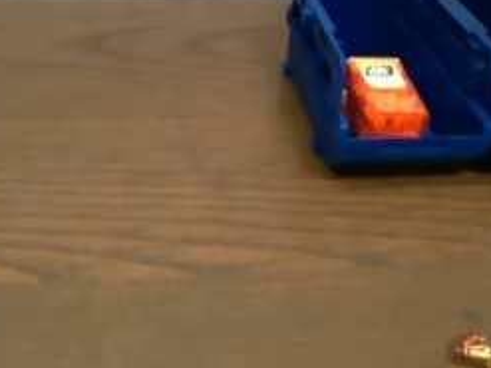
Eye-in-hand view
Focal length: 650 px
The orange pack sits 39 centimeters from the camera.
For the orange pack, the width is 5 centimeters.
